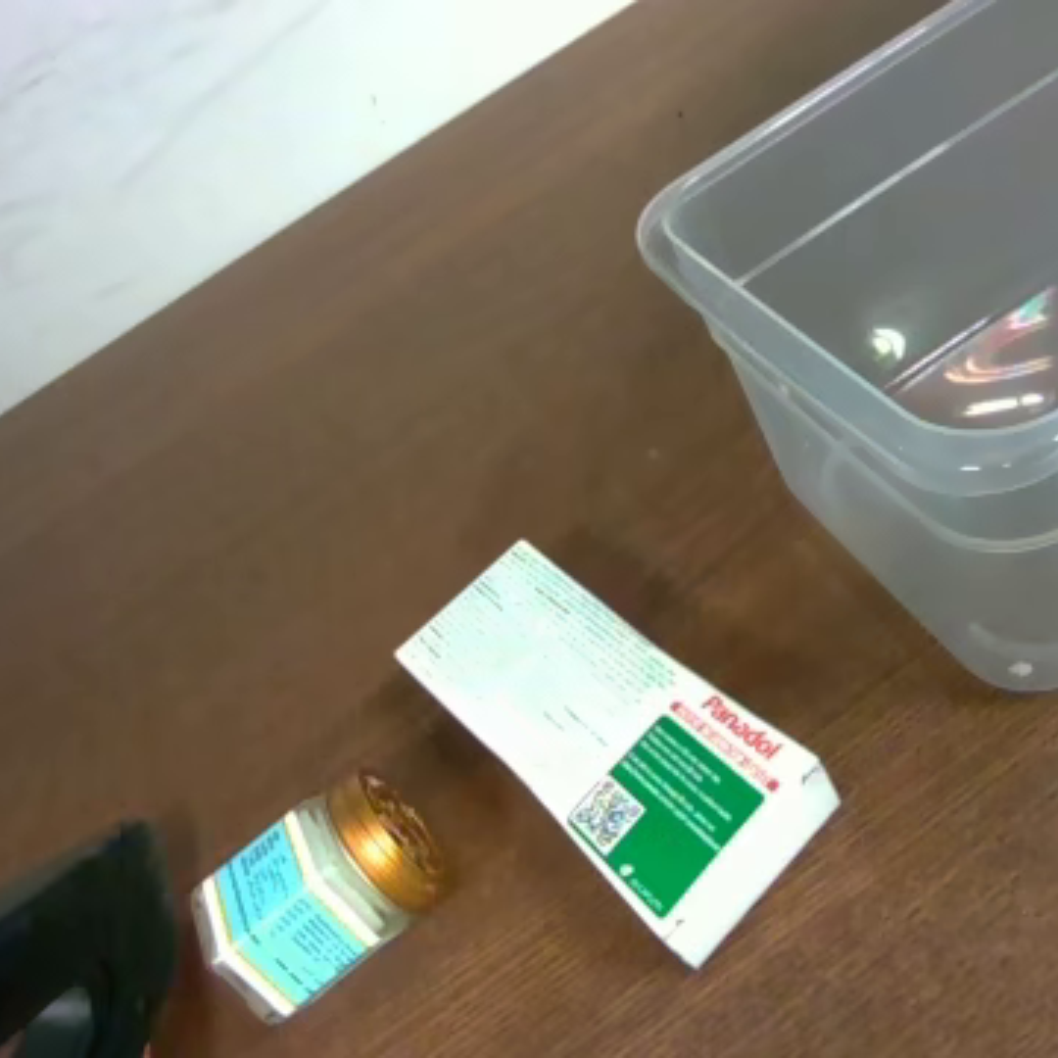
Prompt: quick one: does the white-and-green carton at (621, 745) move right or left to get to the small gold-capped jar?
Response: left

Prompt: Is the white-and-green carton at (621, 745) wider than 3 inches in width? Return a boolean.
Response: false

